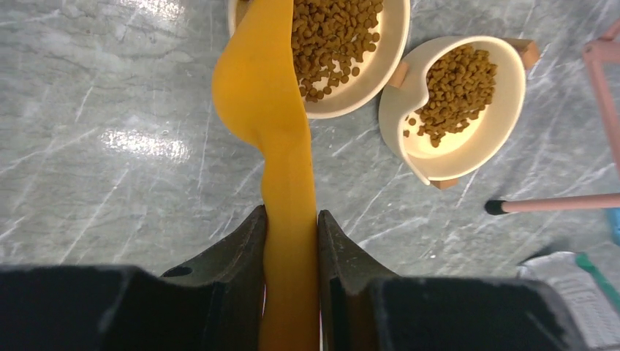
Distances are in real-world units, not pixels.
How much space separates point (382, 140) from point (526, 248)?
13.77 inches

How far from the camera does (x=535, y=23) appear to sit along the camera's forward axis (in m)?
0.32

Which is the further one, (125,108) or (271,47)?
(125,108)

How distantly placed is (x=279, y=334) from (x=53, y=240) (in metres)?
0.27

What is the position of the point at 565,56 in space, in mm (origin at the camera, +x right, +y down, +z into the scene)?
(284, -134, 345)

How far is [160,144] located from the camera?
0.27m

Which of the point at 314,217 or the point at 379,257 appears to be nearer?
the point at 314,217

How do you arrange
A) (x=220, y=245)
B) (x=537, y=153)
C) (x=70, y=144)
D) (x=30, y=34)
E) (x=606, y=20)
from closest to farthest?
(x=220, y=245)
(x=30, y=34)
(x=70, y=144)
(x=606, y=20)
(x=537, y=153)

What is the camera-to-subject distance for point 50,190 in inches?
10.12

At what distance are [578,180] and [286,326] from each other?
0.53 meters

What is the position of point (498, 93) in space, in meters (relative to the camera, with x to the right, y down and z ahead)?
(0.179, -0.079, 0.296)

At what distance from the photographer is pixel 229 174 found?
29.6 cm

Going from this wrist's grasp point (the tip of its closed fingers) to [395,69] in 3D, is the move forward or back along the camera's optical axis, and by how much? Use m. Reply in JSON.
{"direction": "forward", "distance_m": 0.087}

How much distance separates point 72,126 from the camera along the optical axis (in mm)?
241

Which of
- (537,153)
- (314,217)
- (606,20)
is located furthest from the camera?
(537,153)

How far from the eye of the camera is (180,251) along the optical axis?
31.8 cm

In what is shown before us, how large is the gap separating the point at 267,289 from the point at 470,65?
259 mm

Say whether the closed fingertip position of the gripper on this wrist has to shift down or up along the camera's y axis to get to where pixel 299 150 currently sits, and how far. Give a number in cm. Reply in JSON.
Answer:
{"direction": "up", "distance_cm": 3.0}

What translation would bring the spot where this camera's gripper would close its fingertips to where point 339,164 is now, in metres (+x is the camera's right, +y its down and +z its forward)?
(0.037, -0.031, 0.176)

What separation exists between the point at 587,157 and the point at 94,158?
0.59m

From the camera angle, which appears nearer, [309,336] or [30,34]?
[309,336]

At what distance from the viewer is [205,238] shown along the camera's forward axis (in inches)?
12.56

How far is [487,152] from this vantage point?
306 millimetres

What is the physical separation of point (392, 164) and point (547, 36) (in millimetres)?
209

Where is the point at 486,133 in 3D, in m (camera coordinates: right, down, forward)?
(0.176, -0.044, 0.310)

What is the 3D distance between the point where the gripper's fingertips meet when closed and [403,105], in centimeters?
14.8

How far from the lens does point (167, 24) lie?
0.23 m
